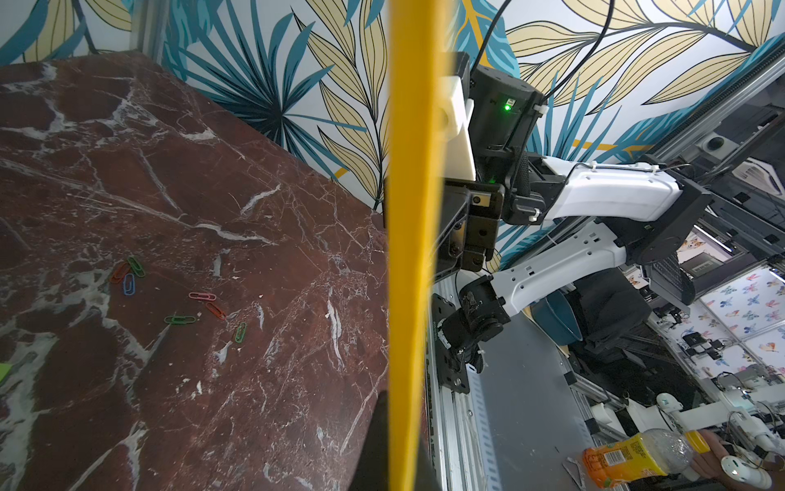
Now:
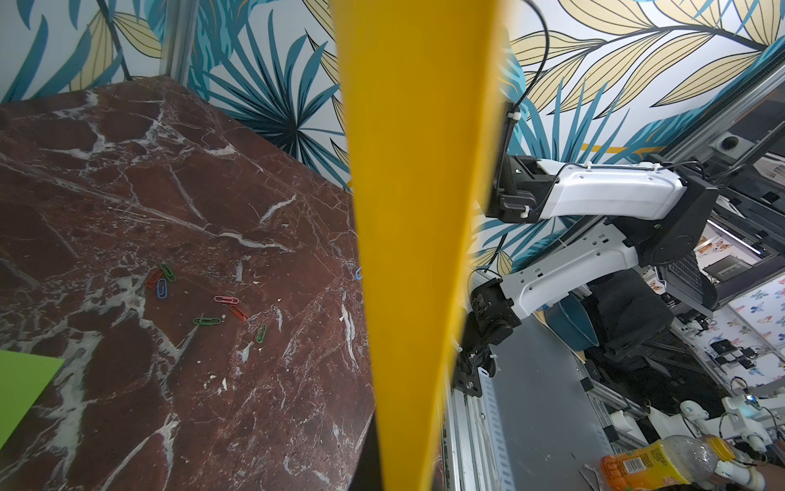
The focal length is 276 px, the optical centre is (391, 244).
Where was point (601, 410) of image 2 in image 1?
[583, 403]
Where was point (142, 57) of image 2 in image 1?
[109, 29]
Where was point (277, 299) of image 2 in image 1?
[258, 295]
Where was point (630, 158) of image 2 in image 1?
[619, 156]
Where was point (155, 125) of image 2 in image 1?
[124, 105]
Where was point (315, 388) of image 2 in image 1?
[298, 389]
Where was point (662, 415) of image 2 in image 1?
[639, 407]
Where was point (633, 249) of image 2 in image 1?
[623, 249]
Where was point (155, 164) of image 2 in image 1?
[123, 148]
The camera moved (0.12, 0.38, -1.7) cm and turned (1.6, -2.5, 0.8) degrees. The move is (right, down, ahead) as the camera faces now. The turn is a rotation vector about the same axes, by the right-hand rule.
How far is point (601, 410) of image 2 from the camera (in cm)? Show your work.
In image 1: (583, 403)
Lens distortion: small, but non-square pixels can throw off triangulation
Depth by eye ≈ 74.3 cm
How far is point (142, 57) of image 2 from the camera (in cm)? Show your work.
In image 1: (109, 29)
Lens distortion: small, but non-square pixels can throw off triangulation
Depth by eye ≈ 53.7 cm
